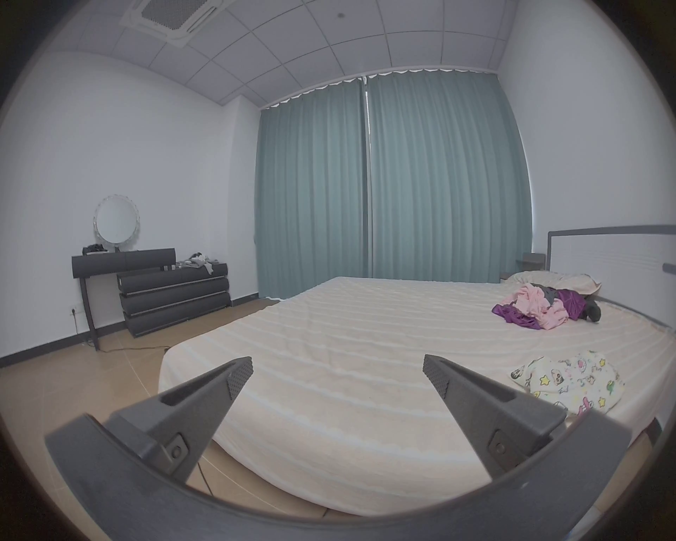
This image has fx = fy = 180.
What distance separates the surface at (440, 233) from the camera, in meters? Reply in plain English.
The depth is 1.63 m.
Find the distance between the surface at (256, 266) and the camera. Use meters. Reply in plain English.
Around 2.43 m.
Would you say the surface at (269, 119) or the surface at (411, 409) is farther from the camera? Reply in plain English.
The surface at (269, 119) is the farther one.
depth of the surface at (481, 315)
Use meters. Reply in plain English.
Approximately 0.63 m.
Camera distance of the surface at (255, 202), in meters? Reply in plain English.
It's 2.33 m away.
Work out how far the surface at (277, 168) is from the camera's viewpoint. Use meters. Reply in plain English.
I'd say 2.15 m.
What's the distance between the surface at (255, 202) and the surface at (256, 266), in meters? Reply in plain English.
Somewhere around 0.90 m.
